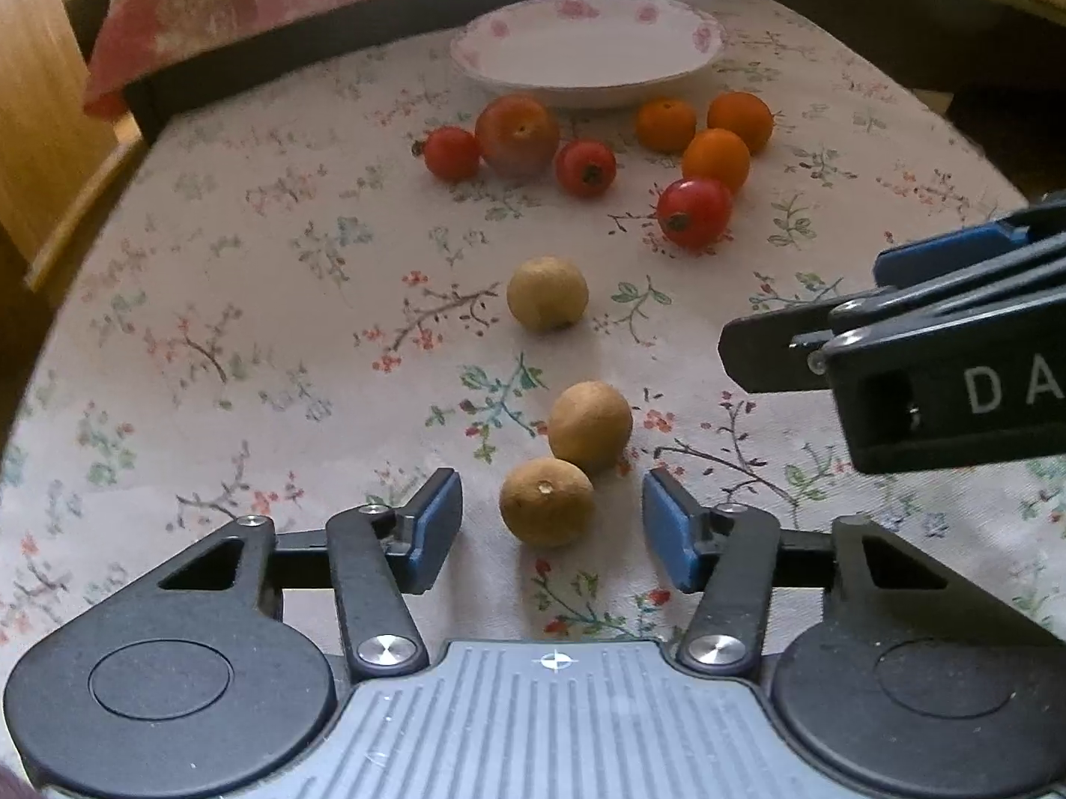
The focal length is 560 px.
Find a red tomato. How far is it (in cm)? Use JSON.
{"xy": [691, 209], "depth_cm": 21.9}
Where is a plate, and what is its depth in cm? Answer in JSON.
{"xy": [592, 50], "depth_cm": 35.7}
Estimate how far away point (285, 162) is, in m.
0.314
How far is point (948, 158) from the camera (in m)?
0.268
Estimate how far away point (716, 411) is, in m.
0.185
